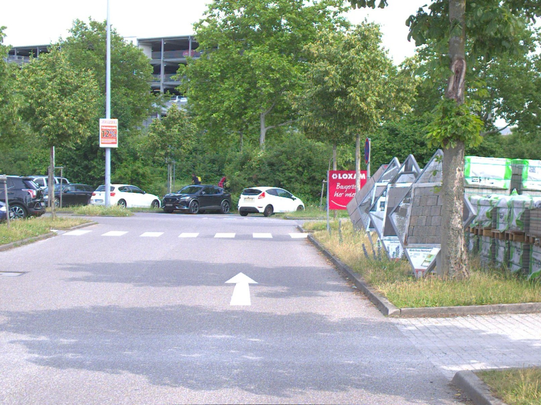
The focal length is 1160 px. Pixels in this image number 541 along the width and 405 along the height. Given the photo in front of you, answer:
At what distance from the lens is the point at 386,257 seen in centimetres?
1739

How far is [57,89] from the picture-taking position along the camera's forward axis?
34945 mm

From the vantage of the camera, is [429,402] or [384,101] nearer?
[429,402]

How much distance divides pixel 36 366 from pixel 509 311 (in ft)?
18.1

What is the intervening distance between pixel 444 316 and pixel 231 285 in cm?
466

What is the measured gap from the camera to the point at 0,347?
33.7ft

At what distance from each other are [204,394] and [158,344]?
241 centimetres

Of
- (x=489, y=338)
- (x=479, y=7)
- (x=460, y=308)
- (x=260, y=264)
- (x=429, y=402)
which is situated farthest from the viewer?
(x=260, y=264)

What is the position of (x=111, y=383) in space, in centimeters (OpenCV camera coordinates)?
(-118, 134, 859)

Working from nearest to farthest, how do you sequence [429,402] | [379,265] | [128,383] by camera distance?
[429,402] → [128,383] → [379,265]

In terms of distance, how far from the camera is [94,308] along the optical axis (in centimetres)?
1334

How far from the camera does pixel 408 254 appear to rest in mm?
17804

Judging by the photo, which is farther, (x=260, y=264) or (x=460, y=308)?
(x=260, y=264)

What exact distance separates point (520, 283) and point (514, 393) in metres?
6.57

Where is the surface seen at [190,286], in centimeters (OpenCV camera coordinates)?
(-113, 117, 1630)

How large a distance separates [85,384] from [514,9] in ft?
26.2

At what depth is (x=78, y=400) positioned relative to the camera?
7.89 metres

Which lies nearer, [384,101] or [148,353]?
[148,353]

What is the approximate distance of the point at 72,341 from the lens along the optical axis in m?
10.7

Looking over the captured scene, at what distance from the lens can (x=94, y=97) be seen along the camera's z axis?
35287mm

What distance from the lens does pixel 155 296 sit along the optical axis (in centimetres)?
1477

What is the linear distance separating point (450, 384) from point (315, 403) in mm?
1256

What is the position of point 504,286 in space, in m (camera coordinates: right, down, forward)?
(2.79, 0.99, 13.88)
